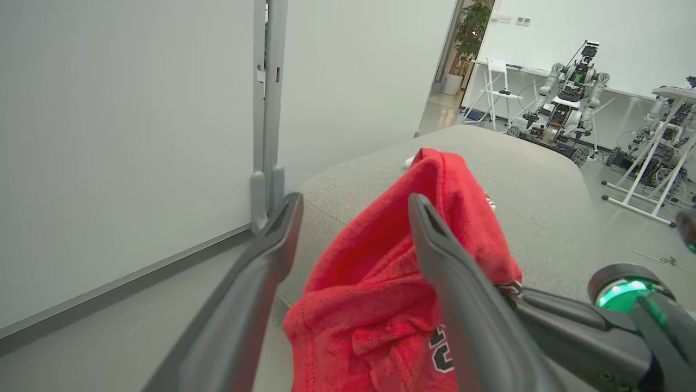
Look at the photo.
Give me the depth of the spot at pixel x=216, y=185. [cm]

62.7cm

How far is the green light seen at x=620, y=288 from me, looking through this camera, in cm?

14.8cm

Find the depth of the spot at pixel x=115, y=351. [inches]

18.6in

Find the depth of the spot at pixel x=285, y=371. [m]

0.504m

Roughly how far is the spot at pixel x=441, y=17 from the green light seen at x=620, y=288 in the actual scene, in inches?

50.7in

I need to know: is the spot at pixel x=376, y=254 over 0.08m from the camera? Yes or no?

yes

